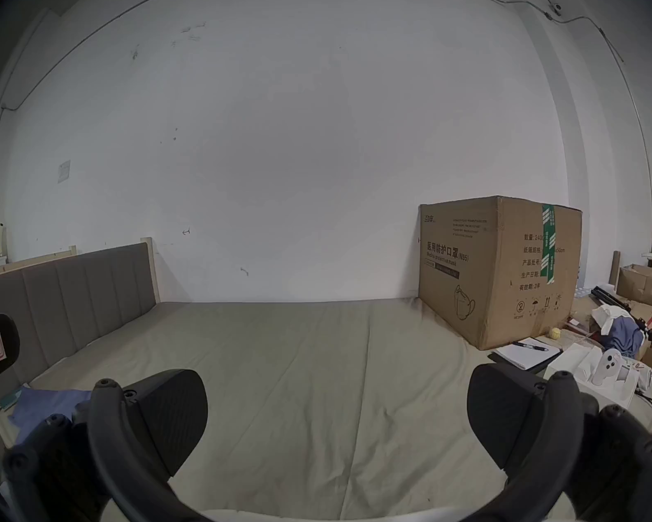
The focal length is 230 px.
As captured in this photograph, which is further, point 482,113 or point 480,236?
point 482,113

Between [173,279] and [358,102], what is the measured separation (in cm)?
142.8

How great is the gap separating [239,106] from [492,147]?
1.493 metres

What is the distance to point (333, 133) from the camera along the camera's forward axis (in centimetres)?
108.7

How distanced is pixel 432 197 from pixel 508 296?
0.710m

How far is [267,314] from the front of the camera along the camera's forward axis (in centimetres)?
102.9

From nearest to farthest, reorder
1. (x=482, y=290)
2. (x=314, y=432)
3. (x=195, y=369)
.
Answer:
(x=314, y=432) < (x=195, y=369) < (x=482, y=290)

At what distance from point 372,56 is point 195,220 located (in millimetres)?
1376

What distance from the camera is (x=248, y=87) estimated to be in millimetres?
1028

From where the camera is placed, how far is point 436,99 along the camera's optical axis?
104.5 cm

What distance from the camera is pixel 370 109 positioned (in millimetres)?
1065

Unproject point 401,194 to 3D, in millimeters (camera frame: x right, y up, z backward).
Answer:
(391, 344, -1141)

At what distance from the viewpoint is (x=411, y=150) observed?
1101 mm

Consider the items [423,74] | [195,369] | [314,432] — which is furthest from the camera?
[423,74]

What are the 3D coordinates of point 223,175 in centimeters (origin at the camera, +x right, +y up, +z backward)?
(-53.8, 44.7, -110.6)

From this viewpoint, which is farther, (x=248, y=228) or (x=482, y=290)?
(x=248, y=228)

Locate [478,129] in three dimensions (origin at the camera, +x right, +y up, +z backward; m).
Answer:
(0.910, 0.793, -1.062)

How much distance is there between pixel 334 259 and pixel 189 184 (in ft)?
2.931

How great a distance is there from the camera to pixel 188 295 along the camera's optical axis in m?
1.198

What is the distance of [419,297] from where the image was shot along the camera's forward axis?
1.207 metres

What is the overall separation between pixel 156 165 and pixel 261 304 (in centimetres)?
103.6

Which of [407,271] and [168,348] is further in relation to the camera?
[407,271]

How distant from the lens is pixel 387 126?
108.1 cm
